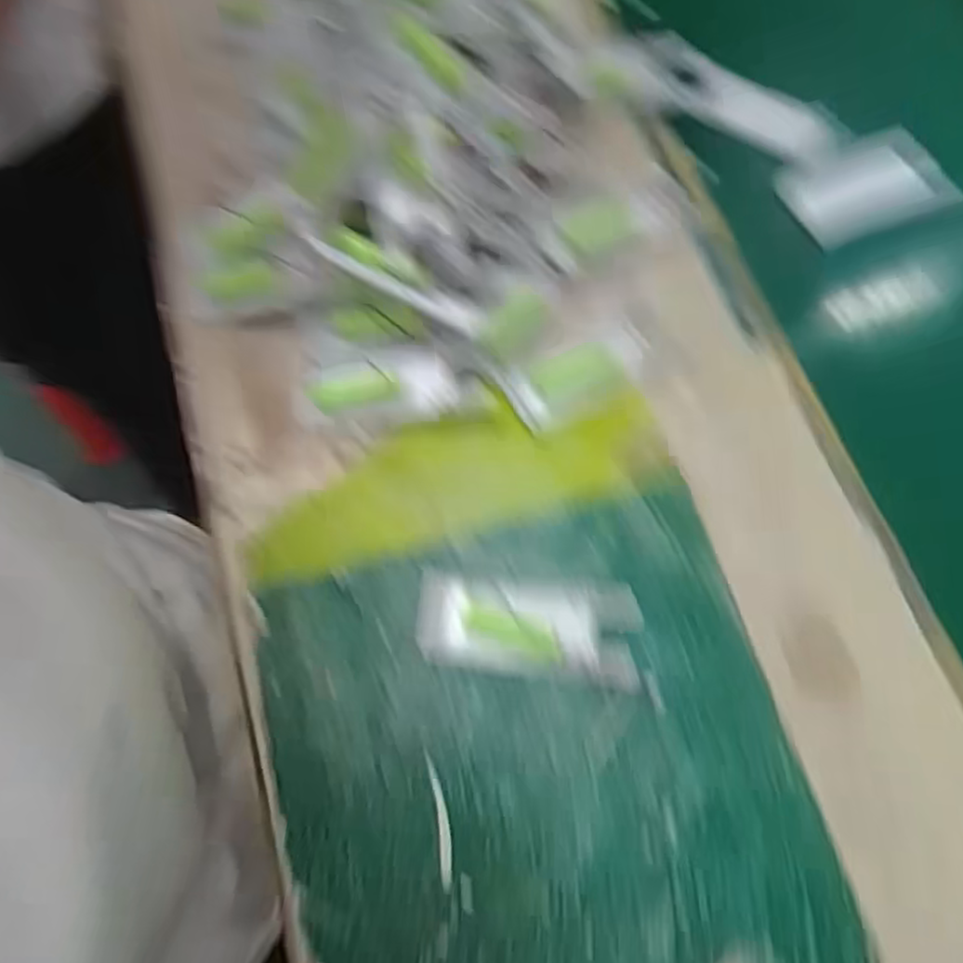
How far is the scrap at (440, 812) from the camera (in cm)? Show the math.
Endpoints: (430, 756), (448, 892)
Actual size ≈ 6.4 cm
Apparent size = √((448 - 430)² + (892 - 756)²) = 137 px
Focal length ≈ 730 px
Depth = focal length × actual size / apparent size = 730 × 6.4 / 137 = 34.1 cm
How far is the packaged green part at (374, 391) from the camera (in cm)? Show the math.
Endpoints: (305, 398), (455, 378)
Actual size ≈ 8.5 cm
Apparent size = √((455 - 305)² + (398 - 378)²) = 151 px
Depth = focal length × actual size / apparent size = 730 × 8.5 / 151 = 41.1 cm
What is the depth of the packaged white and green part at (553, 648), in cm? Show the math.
Endpoints: (415, 632), (656, 682)
Actual size ≈ 12.5 cm
Apparent size = √((656 - 415)² + (682 - 632)²) = 246 px
Depth = focal length × actual size / apparent size = 730 × 12.5 / 246 = 37.1 cm
